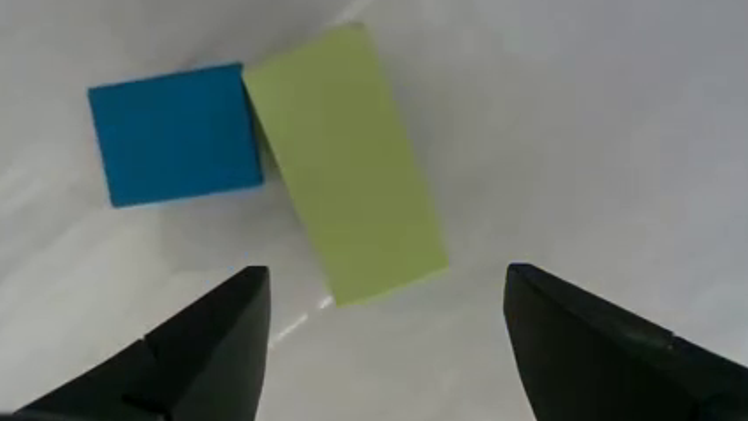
Could you tell me whether the darker blue block seen at x=176, y=136 would fit into a gap 2 cm wide?
[A] Yes
[B] No
B
Let me check the distance from the darker blue block seen at x=176, y=136 to the yellow-green block seen at x=347, y=164.
[A] 1 cm
[B] 4 cm
[C] 2 cm
[D] 3 cm
B
